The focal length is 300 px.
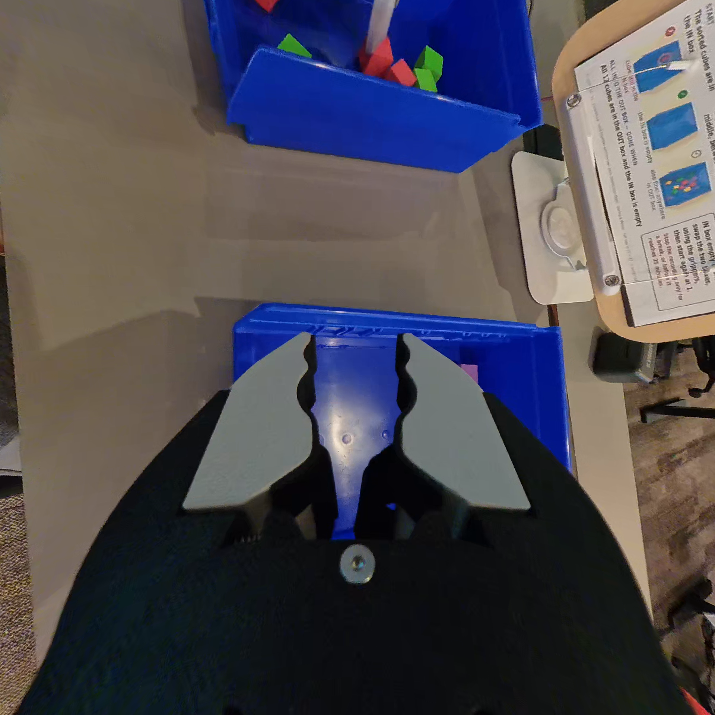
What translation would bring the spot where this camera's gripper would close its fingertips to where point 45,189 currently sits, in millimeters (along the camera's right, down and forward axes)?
(-225, -113, 71)

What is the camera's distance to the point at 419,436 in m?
0.079

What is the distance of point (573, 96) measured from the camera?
1.014 feet

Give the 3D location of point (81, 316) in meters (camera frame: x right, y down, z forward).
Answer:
(-0.202, -0.030, 0.220)

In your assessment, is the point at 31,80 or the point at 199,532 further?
the point at 31,80

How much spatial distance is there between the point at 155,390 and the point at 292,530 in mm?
231

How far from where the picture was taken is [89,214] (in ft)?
0.741

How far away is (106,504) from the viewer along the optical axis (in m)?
0.218

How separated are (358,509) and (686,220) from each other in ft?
1.418

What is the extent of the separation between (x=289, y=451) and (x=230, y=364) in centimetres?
20.9

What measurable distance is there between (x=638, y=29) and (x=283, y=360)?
0.471 m

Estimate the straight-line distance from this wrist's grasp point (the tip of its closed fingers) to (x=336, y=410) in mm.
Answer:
165

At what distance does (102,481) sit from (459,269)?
1.334 feet

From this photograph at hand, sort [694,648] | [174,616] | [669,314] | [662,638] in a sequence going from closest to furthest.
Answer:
[174,616], [669,314], [662,638], [694,648]

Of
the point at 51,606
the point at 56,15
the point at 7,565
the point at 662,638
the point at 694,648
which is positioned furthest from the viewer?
the point at 694,648

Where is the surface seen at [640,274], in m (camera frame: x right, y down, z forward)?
(0.300, -0.088, 0.318)

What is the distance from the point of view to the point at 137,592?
0.049 m

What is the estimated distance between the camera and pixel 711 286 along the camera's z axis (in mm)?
294

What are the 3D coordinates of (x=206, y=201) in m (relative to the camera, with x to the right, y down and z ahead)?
(-0.131, -0.136, 0.261)

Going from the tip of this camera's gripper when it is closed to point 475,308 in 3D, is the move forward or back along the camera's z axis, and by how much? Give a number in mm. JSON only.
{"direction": "forward", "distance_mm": 242}

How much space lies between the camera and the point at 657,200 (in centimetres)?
30.3

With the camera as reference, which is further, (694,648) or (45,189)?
(694,648)

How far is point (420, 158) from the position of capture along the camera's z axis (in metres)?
0.340

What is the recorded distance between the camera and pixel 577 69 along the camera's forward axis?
31.6 centimetres

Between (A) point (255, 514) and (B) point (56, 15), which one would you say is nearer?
(A) point (255, 514)

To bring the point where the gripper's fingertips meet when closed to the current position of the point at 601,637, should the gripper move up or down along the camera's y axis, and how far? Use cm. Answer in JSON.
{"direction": "down", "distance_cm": 4.9}

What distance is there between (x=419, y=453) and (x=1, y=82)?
0.367 m
